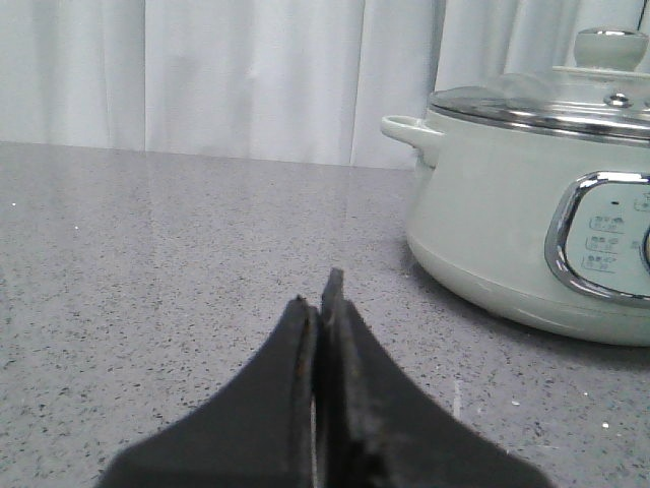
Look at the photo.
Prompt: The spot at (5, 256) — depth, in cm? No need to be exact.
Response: 39

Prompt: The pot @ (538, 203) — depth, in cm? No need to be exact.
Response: 29

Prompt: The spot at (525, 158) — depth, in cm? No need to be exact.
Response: 29

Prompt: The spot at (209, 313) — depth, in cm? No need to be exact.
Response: 33

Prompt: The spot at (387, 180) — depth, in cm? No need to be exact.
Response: 72

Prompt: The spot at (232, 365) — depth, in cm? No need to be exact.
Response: 28

